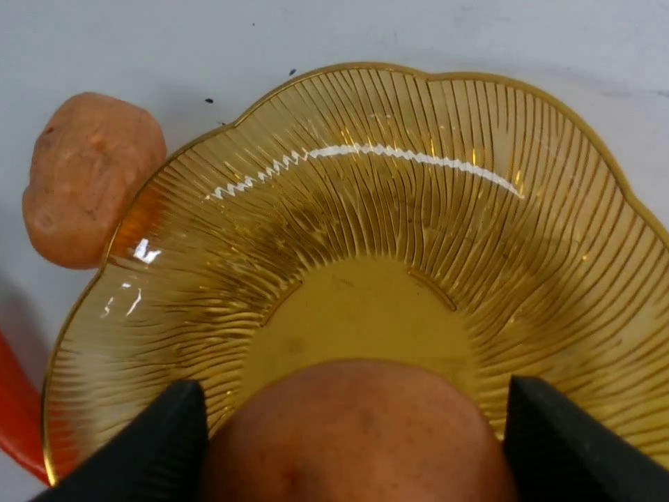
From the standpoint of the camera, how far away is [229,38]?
1.116 feet

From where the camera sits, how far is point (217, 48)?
34.1 centimetres

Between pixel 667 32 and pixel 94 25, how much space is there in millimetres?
310

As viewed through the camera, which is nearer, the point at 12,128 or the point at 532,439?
the point at 532,439

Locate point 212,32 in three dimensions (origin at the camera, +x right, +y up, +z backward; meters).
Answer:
(-0.067, 0.119, -0.347)

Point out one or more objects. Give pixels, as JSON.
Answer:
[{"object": "tan potato", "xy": [356, 431]}, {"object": "amber plate", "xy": [398, 210]}]

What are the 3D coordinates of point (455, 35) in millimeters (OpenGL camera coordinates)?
(54, 97, -287)

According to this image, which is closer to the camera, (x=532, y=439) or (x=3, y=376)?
(x=532, y=439)

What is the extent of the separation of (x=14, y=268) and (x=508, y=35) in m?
0.273

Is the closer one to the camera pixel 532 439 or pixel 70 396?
pixel 532 439

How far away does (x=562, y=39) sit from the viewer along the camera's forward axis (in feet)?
0.907

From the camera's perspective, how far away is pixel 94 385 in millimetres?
244

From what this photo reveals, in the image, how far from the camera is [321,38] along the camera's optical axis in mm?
315

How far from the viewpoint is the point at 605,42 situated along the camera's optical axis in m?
0.269

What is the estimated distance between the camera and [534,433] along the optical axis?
99mm

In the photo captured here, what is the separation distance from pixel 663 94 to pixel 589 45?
0.038 metres

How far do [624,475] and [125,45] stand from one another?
36.3cm

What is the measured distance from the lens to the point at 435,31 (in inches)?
11.46
